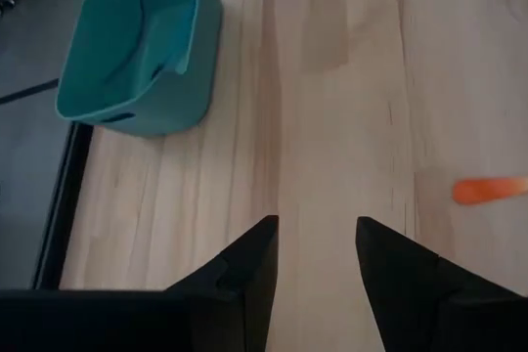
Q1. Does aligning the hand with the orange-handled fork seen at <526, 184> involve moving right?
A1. Yes.

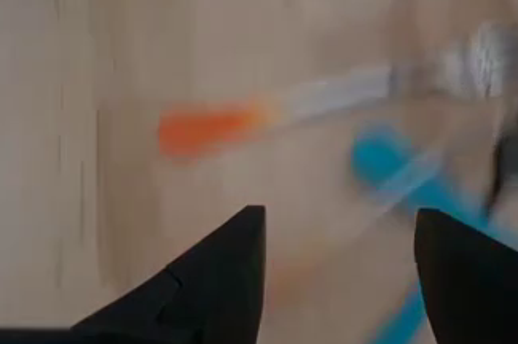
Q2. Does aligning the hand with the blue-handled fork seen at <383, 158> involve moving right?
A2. Yes.

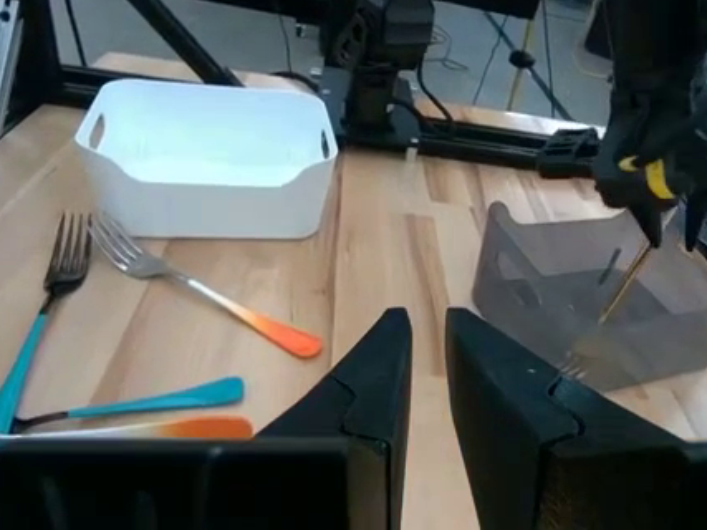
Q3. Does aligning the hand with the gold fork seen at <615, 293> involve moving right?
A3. Yes.

